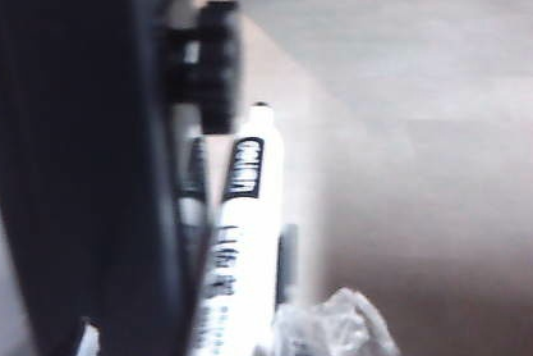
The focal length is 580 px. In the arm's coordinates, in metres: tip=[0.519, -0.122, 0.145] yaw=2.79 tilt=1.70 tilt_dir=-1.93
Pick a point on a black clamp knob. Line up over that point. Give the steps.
Black clamp knob: at (201, 64)
Where the gripper would land: (186, 325)
Error right in the picture ≈ 0.004 m
Error up in the picture ≈ 0.009 m
Picture right, in the arm's axes = (cos(yaw), sin(yaw)) = (cos(2.79), sin(2.79)) = (-0.939, 0.344)
Picture up, in the arm's axes = (-sin(yaw), cos(yaw)) = (-0.344, -0.939)
Move = error right × picture right + error up × picture up = 0.004 × (-0.939, 0.344) + 0.009 × (-0.344, -0.939) = (-0.007, -0.007) m
Goal = tip + move = (0.519, -0.122) + (-0.007, -0.007) = (0.512, -0.129) m
Distance to move = √((-0.007)² + (-0.007)²) = 0.010 m
Lined up before the move (within 0.02 m)? 0.010 < 0.02, so yes
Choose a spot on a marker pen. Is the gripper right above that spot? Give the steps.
Marker pen: at (237, 243)
Where the gripper would land: (186, 325)
Error right in the picture ≈ 0.008 m
Error up in the picture ≈ 0.022 m
Picture right, in the arm's axes = (cos(yaw), sin(yaw)) = (cos(2.79), sin(2.79)) = (-0.939, 0.344)
Picture up, in the arm's axes = (-sin(yaw), cos(yaw)) = (-0.344, -0.939)
Move = error right × picture right + error up × picture up = 0.008 × (-0.939, 0.344) + 0.022 × (-0.344, -0.939) = (-0.015, -0.018) m
Goal = tip + move = (0.519, -0.122) + (-0.015, -0.018) = (0.504, -0.140) m
Distance to move = √((-0.015)² + (-0.018)²) = 0.023 m
Lined up (within 0.02 m)? 0.023 ≥ 0.02, so no
